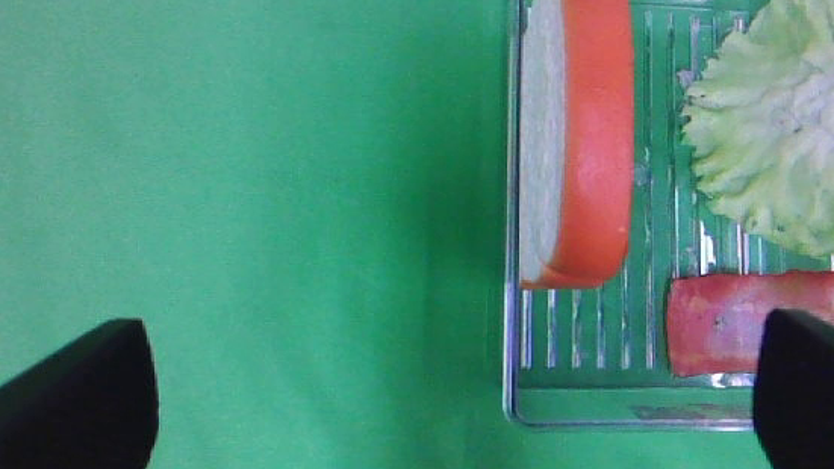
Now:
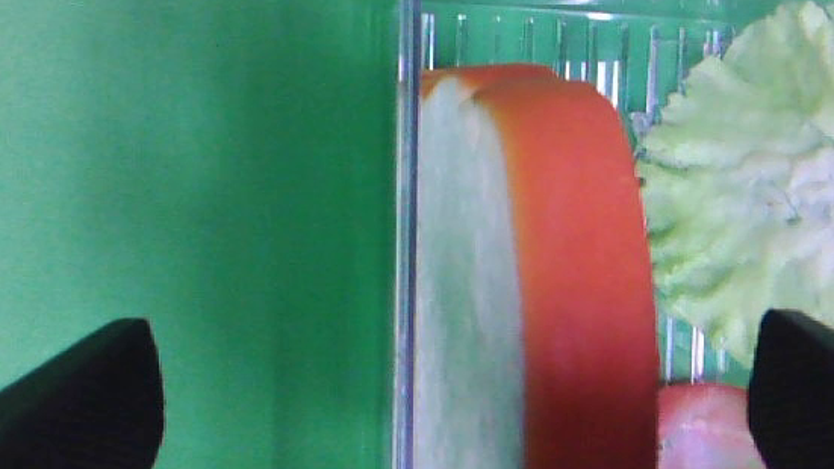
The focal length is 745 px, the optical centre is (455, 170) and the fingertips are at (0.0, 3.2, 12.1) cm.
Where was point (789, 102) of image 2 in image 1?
[789, 50]
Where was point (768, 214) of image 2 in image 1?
[780, 129]
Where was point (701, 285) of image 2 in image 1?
[737, 189]
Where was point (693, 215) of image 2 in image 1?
[728, 139]
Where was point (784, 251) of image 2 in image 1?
[793, 152]
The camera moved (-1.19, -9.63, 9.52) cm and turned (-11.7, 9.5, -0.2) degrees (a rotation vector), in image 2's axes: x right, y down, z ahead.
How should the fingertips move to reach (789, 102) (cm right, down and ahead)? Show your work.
In image 1: (789, 50)
Lens distortion: small
Corrected for the turn = (789, 50) rotated by (11.7, -9.5, 0.2) degrees = (664, -101)
Parallax in y = -101 - 102 = -203 px
Pixels from centre = -101 - 170 = -271 px
Depth = (focal length * move down - pixels from centre * move ahead) / parallax = (745 * (-9.63) - (-271) * 9.52) / (-203) = (-7174.35 - (-2579.92)) / (-203) = -4594.43 / (-203) = 22.6 cm
Right of the camera = (x - centre x) * depth / focal length = (789 - 455) * 22.6 / 745 = 10.1 cm
Down from the camera = (y - centre y) * depth / focal length = (102 - 170) * 22.6 / 745 = -2.1 cm
Offset = (right, down, depth) - fingertips = (10.1, -2.1, 22.6) - (0.0, 3.2, 12.1) = (10.1, -5.3, 10.5) cm
Between the fingers? no
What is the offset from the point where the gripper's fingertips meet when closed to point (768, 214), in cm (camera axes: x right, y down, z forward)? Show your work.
In image 1: (780, 129)
Lens distortion: small
Corrected for the turn = (780, 129) rotated by (11.7, -9.5, 0.2) degrees = (649, -20)
Parallax in y = -20 - 214 = -234 px
Pixels from centre = -20 - 170 = -190 px
Depth = (focal length * move down - pixels from centre * move ahead) / parallax = (745 * (-9.63) - (-190) * 9.52) / (-234) = (-7174.35 - (-1808.8)) / (-234) = -5365.55 / (-234) = 22.9 cm
Right of the camera = (x - centre x) * depth / focal length = (768 - 455) * 22.9 / 745 = 9.6 cm
Down from the camera = (y - centre y) * depth / focal length = (214 - 170) * 22.9 / 745 = 1.4 cm
Offset = (right, down, depth) - fingertips = (9.6, 1.4, 22.9) - (0.0, 3.2, 12.1) = (9.6, -1.8, 10.8) cm
Between the fingers? no
